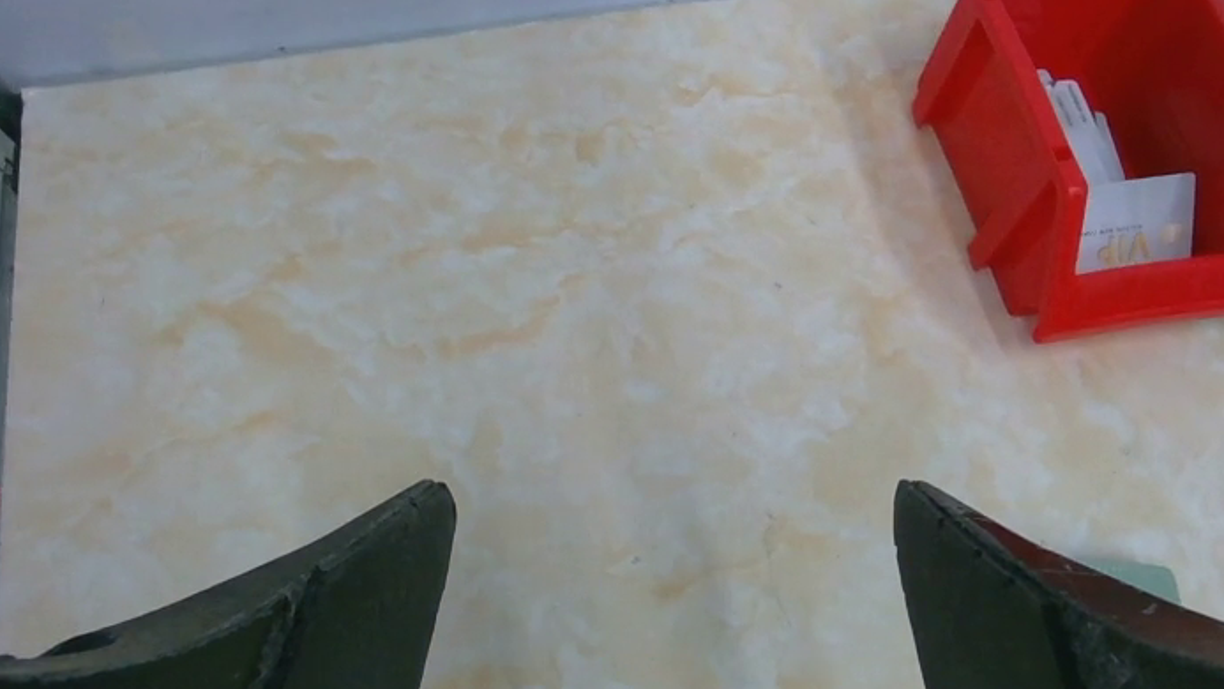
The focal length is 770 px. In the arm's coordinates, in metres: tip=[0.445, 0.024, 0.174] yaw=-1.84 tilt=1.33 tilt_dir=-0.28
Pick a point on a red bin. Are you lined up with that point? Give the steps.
Red bin: at (1145, 39)
Where the gripper would land if lowered vertically: (662, 637)
Offset right in the picture ≈ 0.241 m
Offset up in the picture ≈ 0.282 m
Picture right, in the arm's axes = (cos(yaw), sin(yaw)) = (cos(-1.84), sin(-1.84)) = (-0.266, -0.964)
Picture up, in the arm's axes = (-sin(yaw), cos(yaw)) = (0.964, -0.266)
Move = offset right × picture right + offset up × picture up = 0.241 × (-0.266, -0.964) + 0.282 × (0.964, -0.266) = (0.208, -0.307) m
Target = tip + move = (0.445, 0.024) + (0.208, -0.307) = (0.653, -0.283) m
Distance to move = √(0.208² + (-0.307)²) = 0.371 m
Lined up (within 0.02 m)? 0.371 ≥ 0.02, so no
